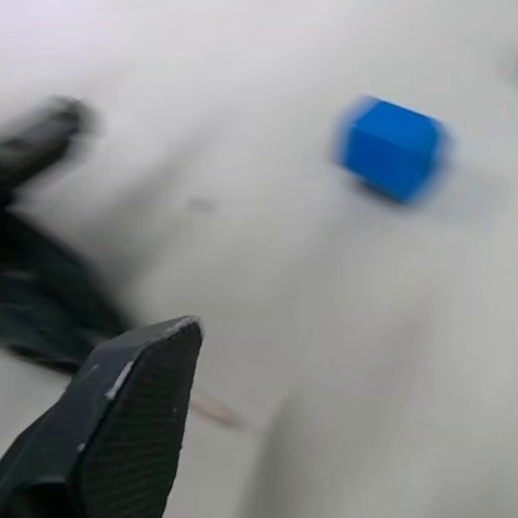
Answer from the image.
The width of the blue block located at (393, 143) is 3.5 cm.
